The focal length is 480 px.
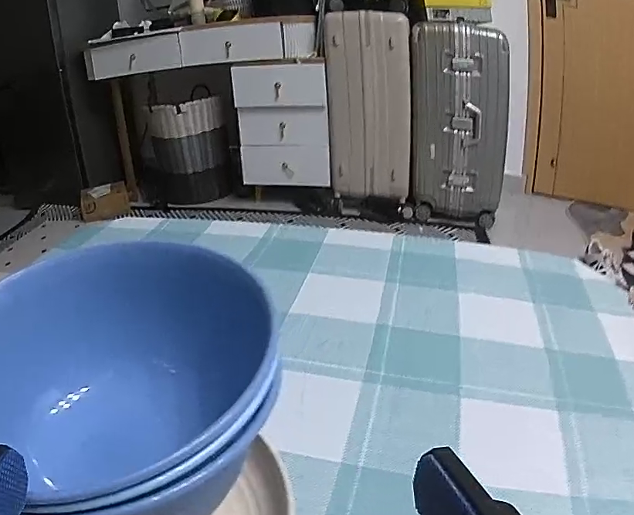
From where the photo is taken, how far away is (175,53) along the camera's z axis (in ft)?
6.036

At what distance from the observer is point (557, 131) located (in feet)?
7.142

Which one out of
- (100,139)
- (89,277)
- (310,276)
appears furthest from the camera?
(100,139)

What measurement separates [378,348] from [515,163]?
2236mm

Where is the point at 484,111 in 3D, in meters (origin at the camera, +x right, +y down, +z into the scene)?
(0.673, -0.576, 1.720)

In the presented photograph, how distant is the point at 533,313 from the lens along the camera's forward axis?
1.485 feet

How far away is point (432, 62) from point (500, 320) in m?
1.498

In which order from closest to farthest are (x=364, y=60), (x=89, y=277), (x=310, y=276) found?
(x=89, y=277) → (x=310, y=276) → (x=364, y=60)

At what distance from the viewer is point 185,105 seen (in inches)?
76.34

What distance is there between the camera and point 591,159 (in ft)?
7.168

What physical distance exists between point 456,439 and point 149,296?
9.16 inches

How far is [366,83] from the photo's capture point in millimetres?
1771

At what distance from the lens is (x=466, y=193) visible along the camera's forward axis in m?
1.881

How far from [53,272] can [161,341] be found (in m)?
0.080

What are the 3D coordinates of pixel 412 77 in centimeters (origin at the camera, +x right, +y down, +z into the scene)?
(39.9, -70.8, 175.3)

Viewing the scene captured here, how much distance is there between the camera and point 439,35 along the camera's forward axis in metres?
1.622

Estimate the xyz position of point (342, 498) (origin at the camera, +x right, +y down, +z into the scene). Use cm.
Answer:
(2.1, 14.7, 26.7)

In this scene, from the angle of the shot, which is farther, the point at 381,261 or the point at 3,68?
the point at 3,68

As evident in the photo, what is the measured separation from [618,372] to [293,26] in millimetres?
1727

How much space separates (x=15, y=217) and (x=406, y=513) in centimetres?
248.0

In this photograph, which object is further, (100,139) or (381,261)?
(100,139)

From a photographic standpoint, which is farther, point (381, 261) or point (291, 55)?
point (291, 55)

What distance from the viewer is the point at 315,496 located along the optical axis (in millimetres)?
268
